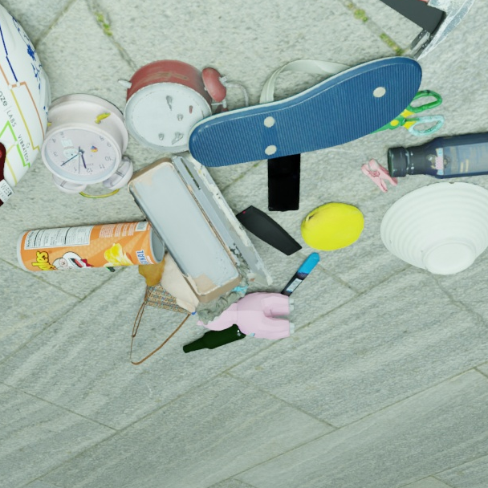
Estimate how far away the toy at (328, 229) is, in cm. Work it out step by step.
Edges: (300, 226), (364, 226)
Actual size: about 9.3 cm
Size in pixels = 364 - 300 = 64 px
Focal length: about 740 px
Depth = focal length * actual size / size in pixels = 740 * 9.3 / 64 = 107.5 cm
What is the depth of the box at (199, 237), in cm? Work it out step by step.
Edges: (156, 161), (233, 288)
Actual size: about 20.2 cm
Size in pixels = sqrt((233 - 156)^2 + (288 - 161)^2) = 149 px
Depth = focal length * actual size / size in pixels = 740 * 20.2 / 149 = 100.3 cm
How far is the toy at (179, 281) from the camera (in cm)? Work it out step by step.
Edges: (144, 290), (246, 286)
Actual size: about 15.6 cm
Size in pixels = sqrt((246 - 144)^2 + (290 - 286)^2) = 102 px
Depth = focal length * actual size / size in pixels = 740 * 15.6 / 102 = 113.2 cm
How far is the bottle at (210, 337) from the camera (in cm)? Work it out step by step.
Edges: (182, 350), (239, 330)
Actual size: about 10.7 cm
Size in pixels = sqrt((239 - 182)^2 + (350 - 330)^2) = 60 px
Depth = focal length * actual size / size in pixels = 740 * 10.7 / 60 = 132.0 cm
